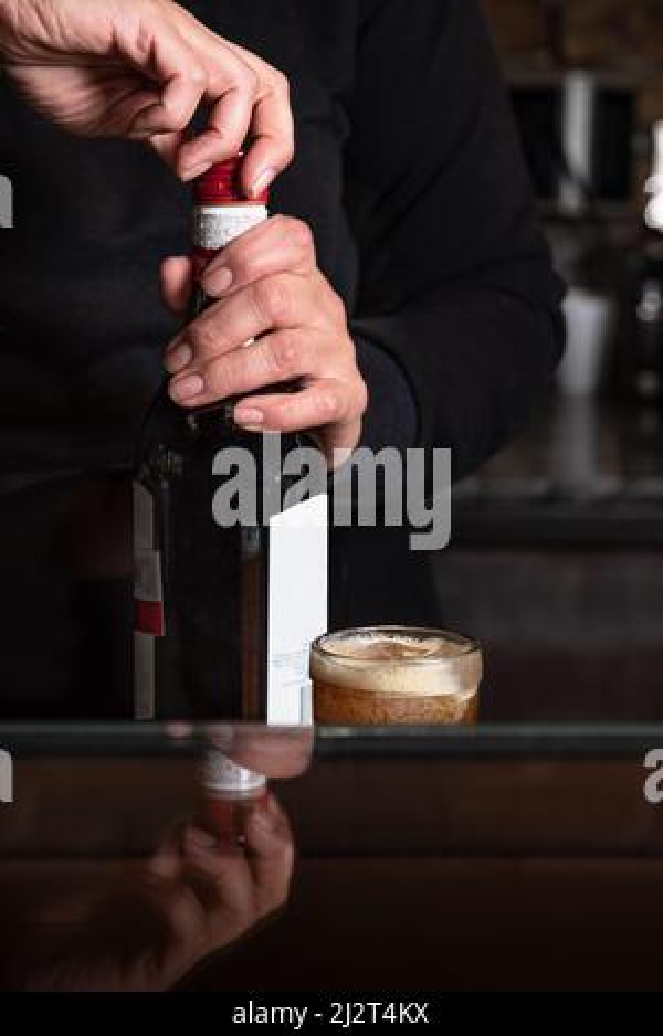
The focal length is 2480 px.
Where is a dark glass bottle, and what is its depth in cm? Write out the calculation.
Location: (211, 566)
Endpoints: (211, 173), (228, 716)
Size in pixels = sqrt((228 - 211)^2 + (716 - 173)^2) = 543 px
Real size ≈ 25.5 cm
Distance = focal length * real size / size in pixels = 2480 * 25.5 / 543 = 116.5 cm
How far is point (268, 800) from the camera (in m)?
0.974
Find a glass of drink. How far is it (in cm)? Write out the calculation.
Location: (396, 677)
Endpoints: (312, 677), (480, 677)
Size in pixels = 480 - 312 = 168 px
Real size ≈ 7.4 cm
Distance = focal length * real size / size in pixels = 2480 * 7.4 / 168 = 109.2 cm
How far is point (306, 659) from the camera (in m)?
1.126
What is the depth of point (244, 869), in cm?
92.4
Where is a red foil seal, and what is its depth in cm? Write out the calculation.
Location: (226, 186)
Endpoints: (195, 182), (268, 193)
Size in pixels = sqrt((268 - 195)^2 + (193 - 182)^2) = 74 px
Real size ≈ 3.2 cm
Distance = focal length * real size / size in pixels = 2480 * 3.2 / 74 = 107.2 cm
